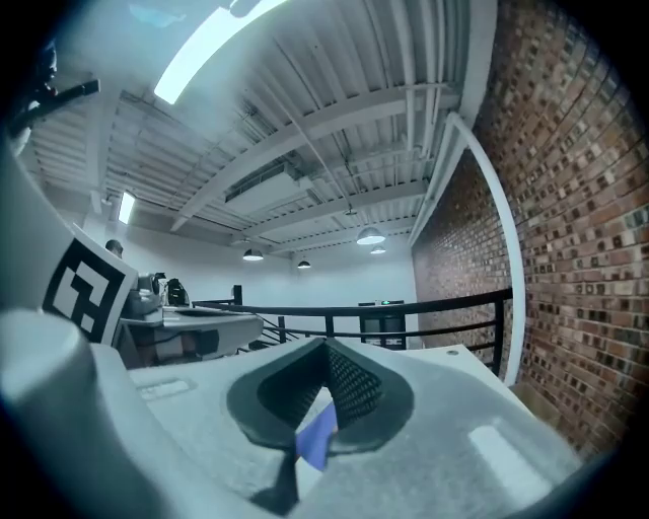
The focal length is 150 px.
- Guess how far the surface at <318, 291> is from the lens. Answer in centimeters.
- Approx. 623.9 cm
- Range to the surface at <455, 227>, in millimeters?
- Approx. 1782 mm
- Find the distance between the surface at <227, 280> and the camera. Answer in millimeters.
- Approx. 4406 mm
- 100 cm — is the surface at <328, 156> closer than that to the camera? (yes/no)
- No
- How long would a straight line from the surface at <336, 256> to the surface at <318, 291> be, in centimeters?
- Approx. 157.6 cm
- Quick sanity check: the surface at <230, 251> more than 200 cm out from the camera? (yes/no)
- Yes
